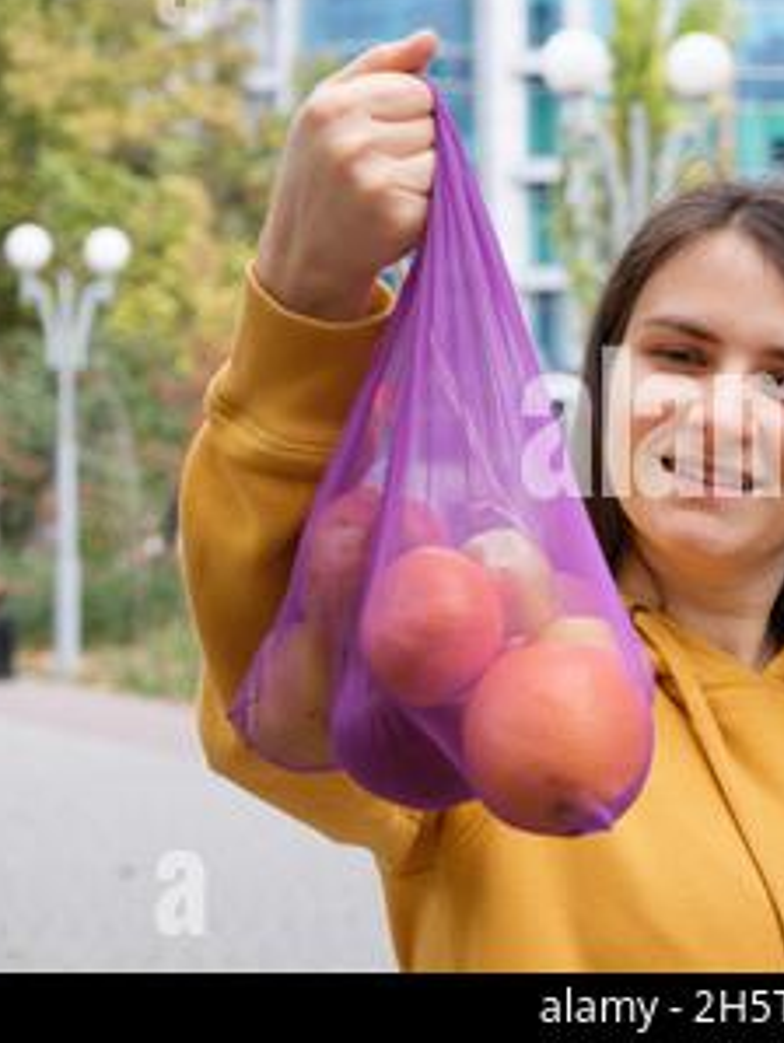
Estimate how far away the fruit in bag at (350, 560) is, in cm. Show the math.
Endpoints: (317, 608), (426, 509)
Actual size ≈ 8.7 cm
Size in the image = √((426 - 317)² + (608 - 509)²) = 147 px
Focal length ≈ 2310 px
Depth = focal length × actual size / size in the image = 2310 × 8.7 / 147 = 136.7 cm
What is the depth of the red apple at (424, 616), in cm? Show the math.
Endpoints: (433, 546), (433, 705)
Actual size ≈ 9.0 cm
Size in the image = 705 - 546 = 159 px
Depth = focal length × actual size / size in the image = 2310 × 9.0 / 159 = 130.8 cm
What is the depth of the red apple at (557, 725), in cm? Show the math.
Endpoints: (556, 637), (556, 836)
Actual size ≈ 11.0 cm
Size in the image = 836 - 637 = 199 px
Depth = focal length × actual size / size in the image = 2310 × 11.0 / 199 = 127.7 cm
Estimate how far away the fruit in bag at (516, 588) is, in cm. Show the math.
Endpoints: (485, 530), (541, 631)
Actual size ≈ 6.7 cm
Size in the image = √((541 - 485)² + (631 - 530)²) = 115 px
Depth = focal length × actual size / size in the image = 2310 × 6.7 / 115 = 134.6 cm
